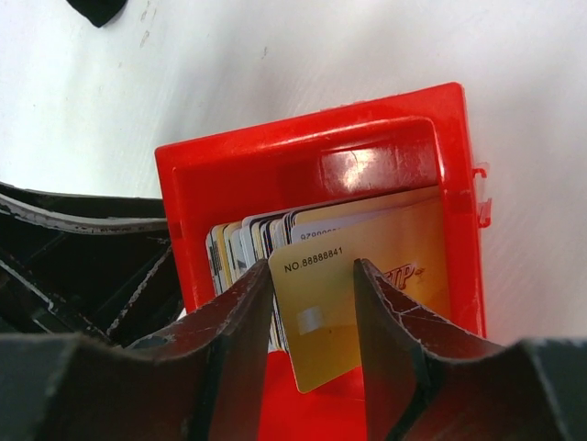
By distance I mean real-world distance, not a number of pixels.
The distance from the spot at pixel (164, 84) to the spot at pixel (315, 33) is 10.6 centimetres.
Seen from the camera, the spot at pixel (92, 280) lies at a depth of 15.4 centimetres.
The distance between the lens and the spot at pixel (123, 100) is 27.4 centimetres.
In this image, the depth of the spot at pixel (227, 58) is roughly 23.0 centimetres.
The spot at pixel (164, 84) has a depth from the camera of 25.5 centimetres.
